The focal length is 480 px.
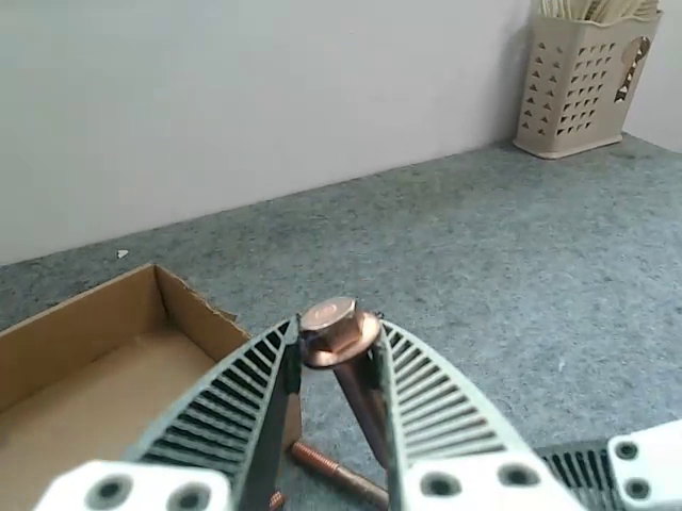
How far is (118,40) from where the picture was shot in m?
0.386

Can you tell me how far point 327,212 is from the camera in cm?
50.3

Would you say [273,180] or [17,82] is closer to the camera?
[17,82]

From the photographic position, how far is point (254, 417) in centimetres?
9.5

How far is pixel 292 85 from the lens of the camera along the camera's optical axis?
476 millimetres

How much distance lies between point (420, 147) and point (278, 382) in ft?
1.732

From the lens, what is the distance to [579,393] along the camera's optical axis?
30.7 centimetres

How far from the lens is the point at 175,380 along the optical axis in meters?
0.315

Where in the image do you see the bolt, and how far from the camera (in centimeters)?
[327,320], 12.2 centimeters

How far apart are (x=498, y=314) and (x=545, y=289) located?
5.6cm

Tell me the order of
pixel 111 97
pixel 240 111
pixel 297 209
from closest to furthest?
pixel 111 97, pixel 240 111, pixel 297 209

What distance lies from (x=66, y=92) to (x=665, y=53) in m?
0.795

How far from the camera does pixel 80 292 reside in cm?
39.6

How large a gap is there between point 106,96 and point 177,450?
394 millimetres

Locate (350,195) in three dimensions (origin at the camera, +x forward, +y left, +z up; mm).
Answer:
(535, -10, 66)

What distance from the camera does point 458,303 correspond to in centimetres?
37.9

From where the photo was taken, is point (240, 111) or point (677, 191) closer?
point (240, 111)

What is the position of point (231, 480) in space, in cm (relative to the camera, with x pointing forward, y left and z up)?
(7.9, 1.8, -3.7)
